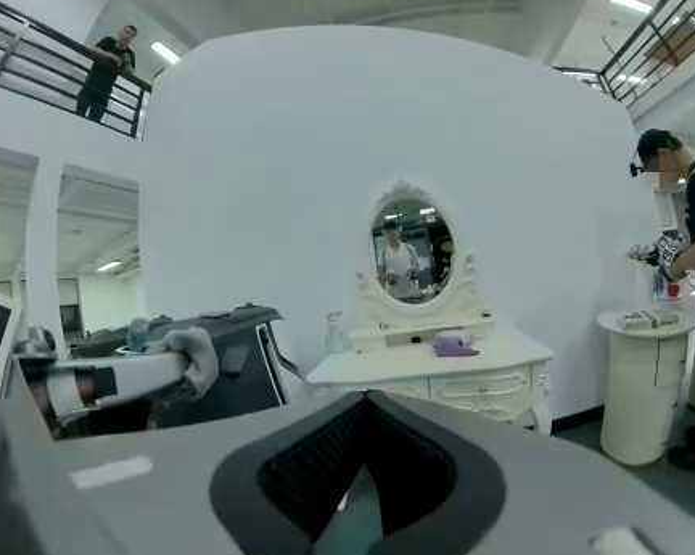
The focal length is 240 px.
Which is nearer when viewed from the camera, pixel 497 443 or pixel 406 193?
pixel 497 443

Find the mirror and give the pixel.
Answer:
(412, 250)

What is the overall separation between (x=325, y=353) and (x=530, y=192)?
1.412 meters

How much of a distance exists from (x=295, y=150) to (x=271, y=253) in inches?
24.66

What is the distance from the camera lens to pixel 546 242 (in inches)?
41.10

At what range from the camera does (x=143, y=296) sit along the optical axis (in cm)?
170.5

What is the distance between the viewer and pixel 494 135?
1089 millimetres

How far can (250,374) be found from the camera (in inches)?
33.80

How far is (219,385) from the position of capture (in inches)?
29.16

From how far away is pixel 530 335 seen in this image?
42.72 inches

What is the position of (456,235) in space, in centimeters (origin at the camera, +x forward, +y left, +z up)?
(115.4, -55.0, 21.5)

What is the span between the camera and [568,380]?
1.026 meters

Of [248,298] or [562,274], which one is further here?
[248,298]

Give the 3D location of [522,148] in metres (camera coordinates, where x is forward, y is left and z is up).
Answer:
(1.055, -0.947, 0.718)

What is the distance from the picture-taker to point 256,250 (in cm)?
141.7

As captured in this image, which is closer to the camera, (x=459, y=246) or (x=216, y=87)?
(x=459, y=246)

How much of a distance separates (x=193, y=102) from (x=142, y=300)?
1.652m

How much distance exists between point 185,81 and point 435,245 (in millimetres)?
2489
